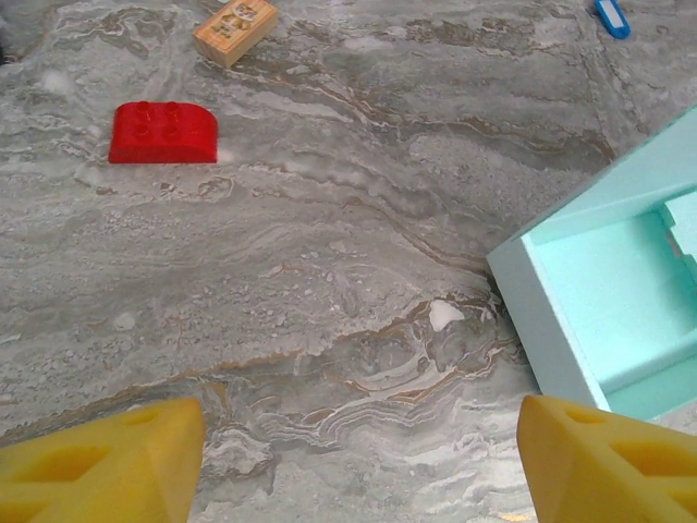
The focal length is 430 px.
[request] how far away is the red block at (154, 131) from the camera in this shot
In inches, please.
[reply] 10.0
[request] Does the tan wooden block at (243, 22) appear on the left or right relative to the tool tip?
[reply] left
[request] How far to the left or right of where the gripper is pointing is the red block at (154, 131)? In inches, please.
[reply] left by 4.8
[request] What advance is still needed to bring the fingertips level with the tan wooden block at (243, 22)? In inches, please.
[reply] 10.9
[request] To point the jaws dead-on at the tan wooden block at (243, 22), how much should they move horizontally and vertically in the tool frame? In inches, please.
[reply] left by 3.3, up by 3.8
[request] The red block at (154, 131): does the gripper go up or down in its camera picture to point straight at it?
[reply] up
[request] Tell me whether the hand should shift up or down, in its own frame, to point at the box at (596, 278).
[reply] down
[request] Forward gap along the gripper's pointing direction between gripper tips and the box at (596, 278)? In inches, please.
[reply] 7.2
